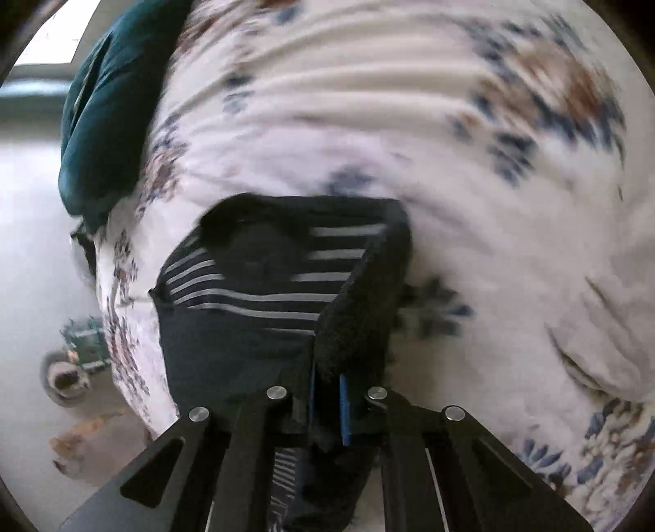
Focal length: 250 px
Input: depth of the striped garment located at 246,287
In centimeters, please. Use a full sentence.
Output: The scene depth at the striped garment located at 246,287 is 23 centimetres.
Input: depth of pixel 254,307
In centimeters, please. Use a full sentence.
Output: The scene depth at pixel 254,307 is 23 centimetres.
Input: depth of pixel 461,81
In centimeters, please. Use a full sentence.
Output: The scene depth at pixel 461,81 is 11 centimetres.
